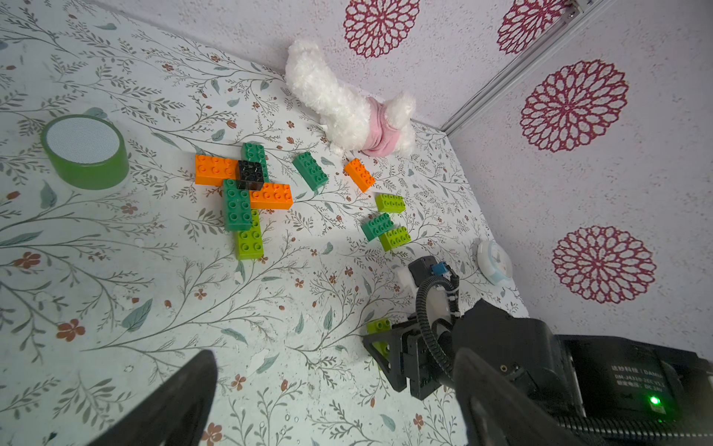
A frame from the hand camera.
(1) I'm teleoperating. How do I nudge the gripper in its own frame to get to the plush toy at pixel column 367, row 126? Reply in plain English.
Solution: Approximately 0.055 m to the right, 0.023 m up and 0.443 m forward.
(2) how far forward must the claw go to be level with the black square at pixel column 251, row 180
Reply in plain English.
Solution: 0.263 m in the pointing direction.
(3) quick check: the black square at pixel column 251, row 180 left or right of the tool tip
Reply in plain English.
Solution: Left!
